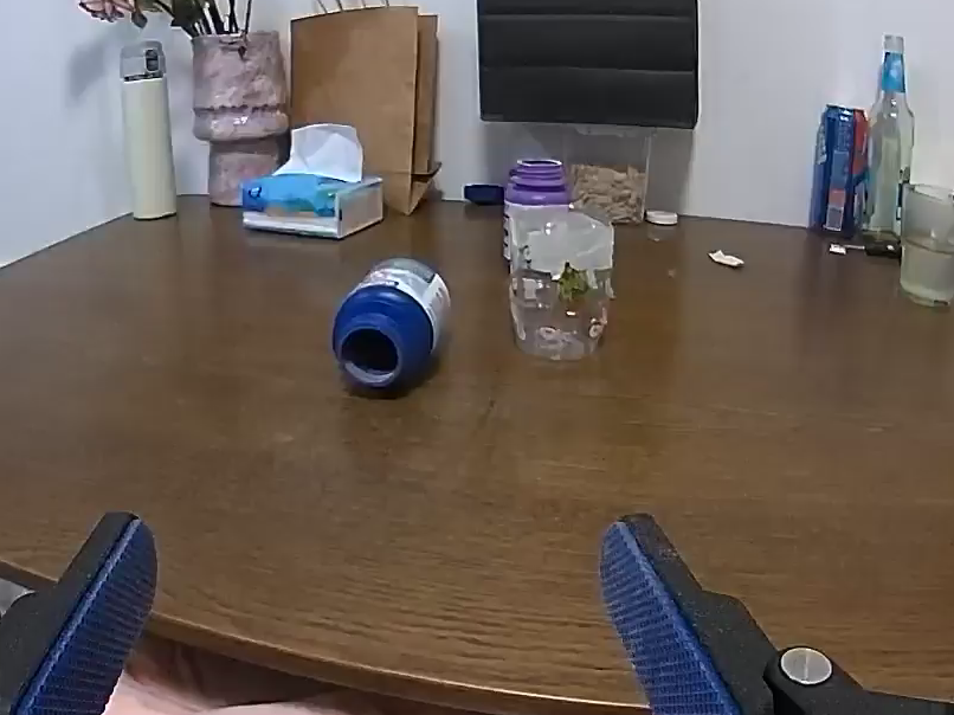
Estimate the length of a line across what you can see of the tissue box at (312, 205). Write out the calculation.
True size ≈ 16.3 cm
Endpoints: (241, 202), (382, 209)
Apparent size = √((382 − 241)² + (209 − 202)²) = 141 px
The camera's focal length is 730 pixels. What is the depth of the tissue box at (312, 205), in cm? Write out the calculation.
Depth = focal length × true size / apparent size = 730 × 16.3 / 141 = 84.4 cm
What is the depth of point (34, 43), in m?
1.117
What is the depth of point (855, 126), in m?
0.739
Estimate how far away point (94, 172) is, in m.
1.171
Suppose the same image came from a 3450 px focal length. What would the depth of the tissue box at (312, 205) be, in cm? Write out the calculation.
Depth = focal length × true size / apparent size = 3450 × 16.3 / 141 = 398.8 cm
